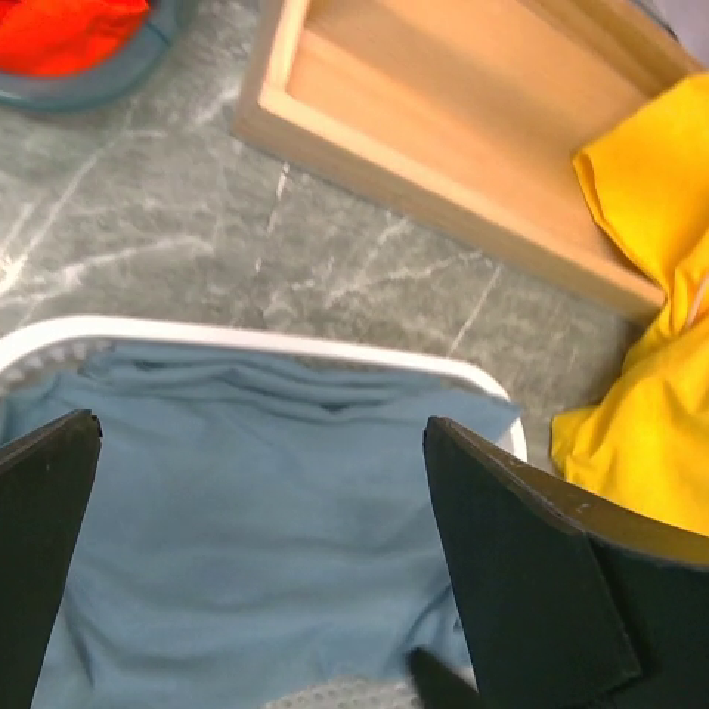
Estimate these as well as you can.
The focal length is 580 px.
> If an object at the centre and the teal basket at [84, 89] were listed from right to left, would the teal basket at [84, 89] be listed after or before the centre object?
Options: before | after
after
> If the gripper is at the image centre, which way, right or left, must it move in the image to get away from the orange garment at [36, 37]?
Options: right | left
right
